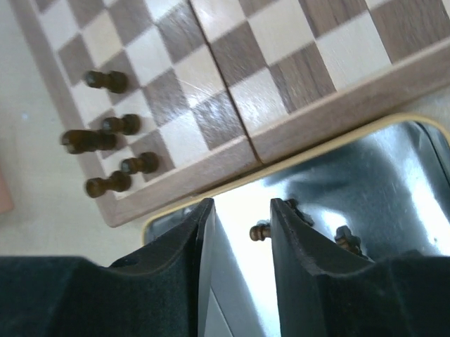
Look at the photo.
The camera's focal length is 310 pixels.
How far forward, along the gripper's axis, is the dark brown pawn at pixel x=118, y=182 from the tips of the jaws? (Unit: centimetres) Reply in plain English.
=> In the gripper's forward direction, the gap from the tips to the dark brown pawn at pixel x=118, y=182 measures 5.1 centimetres.
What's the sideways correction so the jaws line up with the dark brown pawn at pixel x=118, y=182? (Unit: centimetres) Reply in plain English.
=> The left/right displacement of the dark brown pawn at pixel x=118, y=182 relative to the tool tip is 9.0 centimetres left.
